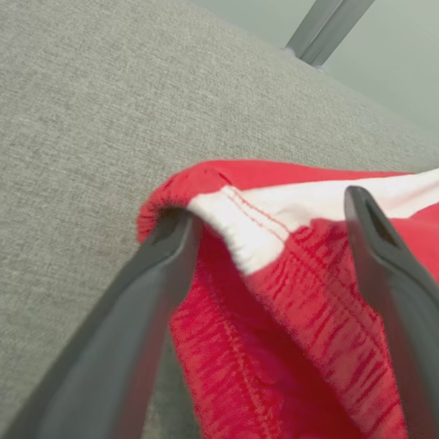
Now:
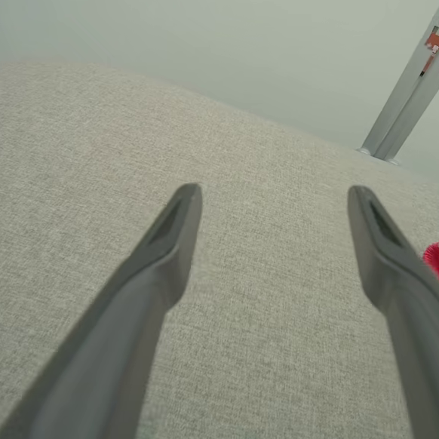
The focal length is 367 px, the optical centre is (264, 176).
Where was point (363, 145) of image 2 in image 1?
[288, 44]
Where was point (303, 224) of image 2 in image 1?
[150, 170]
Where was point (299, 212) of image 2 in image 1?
[148, 144]
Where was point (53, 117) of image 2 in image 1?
out of view
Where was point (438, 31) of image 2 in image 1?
out of view
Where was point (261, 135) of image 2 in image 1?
out of view
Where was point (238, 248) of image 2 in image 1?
out of view
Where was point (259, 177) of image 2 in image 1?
[80, 69]
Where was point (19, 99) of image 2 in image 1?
out of view
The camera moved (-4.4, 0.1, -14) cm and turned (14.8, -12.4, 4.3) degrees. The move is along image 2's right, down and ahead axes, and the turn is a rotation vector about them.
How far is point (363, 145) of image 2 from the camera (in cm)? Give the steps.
Same point in image 1: (288, 44)
Lens distortion: small
With the camera's turn undone = (288, 44) rotated by (-14.8, 12.4, -4.3) degrees = (360, 137)
Parallax in y = 137 − 145 = -8 px, too small to triangulate
Depth by eye ≈ 76.9 cm
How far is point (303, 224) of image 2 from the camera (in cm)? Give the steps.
Same point in image 1: (150, 170)
Lens distortion: small
With the camera's turn undone = (150, 170) rotated by (-14.8, 12.4, -4.3) degrees = (234, 271)
Parallax in x = 234 − 303 = -69 px
Pixels from centre = 234 − 264 = -30 px
Depth = (focal length × move right − pixels from centre × move ahead) / parallax = (367 × (-4.4) − (-30) × (-14)) / (-69) = (-1614.8 − 420) / (-69) = -2034.8 / (-69) = 29.5 cm
